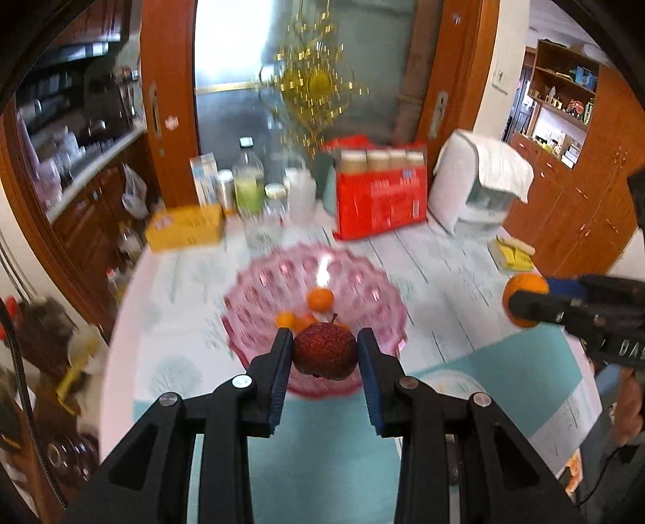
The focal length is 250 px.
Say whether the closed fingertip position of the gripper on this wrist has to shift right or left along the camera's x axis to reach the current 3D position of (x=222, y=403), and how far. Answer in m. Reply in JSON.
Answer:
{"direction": "left", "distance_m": 0.030}

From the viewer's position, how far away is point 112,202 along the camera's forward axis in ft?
3.605

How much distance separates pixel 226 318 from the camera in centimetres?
33.2

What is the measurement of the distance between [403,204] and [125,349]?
2.229ft

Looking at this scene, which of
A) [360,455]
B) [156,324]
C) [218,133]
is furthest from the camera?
[218,133]

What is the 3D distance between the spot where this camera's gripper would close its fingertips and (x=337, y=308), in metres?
0.312

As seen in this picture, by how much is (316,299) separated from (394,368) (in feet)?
1.075

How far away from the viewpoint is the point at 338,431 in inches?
11.80

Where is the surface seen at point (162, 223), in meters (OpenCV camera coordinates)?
(-0.375, -0.119, 0.492)

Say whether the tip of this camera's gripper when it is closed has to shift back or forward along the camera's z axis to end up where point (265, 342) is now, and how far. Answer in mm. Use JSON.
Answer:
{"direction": "forward", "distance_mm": 231}

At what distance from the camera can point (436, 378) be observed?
0.364 m

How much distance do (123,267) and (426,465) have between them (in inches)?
68.30

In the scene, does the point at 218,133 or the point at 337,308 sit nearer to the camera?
the point at 337,308

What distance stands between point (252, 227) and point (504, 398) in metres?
0.646

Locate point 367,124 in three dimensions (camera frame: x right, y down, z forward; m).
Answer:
(0.127, -0.407, 0.581)

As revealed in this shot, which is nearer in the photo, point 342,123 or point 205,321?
point 205,321

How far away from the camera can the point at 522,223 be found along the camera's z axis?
5.272 ft

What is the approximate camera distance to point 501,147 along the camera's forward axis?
476mm

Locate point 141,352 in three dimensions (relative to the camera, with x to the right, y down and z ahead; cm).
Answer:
(-31.4, 13.7, 33.4)

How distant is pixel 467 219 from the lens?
0.583 meters

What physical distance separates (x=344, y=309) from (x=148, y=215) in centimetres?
175.3

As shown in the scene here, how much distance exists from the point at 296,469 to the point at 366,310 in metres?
0.281

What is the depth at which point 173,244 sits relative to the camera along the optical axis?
49.3 cm

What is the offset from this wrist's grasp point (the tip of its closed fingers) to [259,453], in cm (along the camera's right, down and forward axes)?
(-8.3, 21.0, 13.6)

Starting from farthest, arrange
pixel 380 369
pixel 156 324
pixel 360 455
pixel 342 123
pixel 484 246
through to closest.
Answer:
pixel 484 246 > pixel 342 123 > pixel 156 324 > pixel 360 455 > pixel 380 369

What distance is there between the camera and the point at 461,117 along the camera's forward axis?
53.5 centimetres

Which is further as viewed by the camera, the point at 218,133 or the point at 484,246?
the point at 484,246
